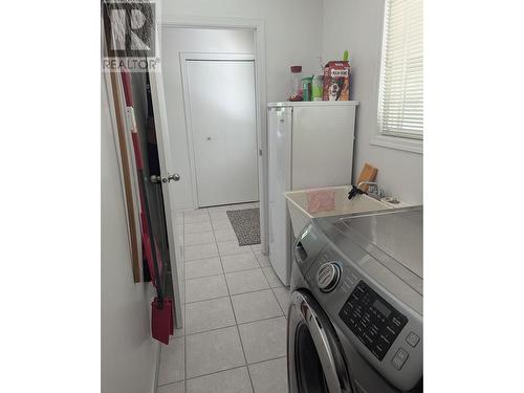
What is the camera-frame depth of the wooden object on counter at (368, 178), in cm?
210.4
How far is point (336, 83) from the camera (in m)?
2.16
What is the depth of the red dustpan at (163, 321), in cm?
152.1
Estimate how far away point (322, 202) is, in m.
2.18
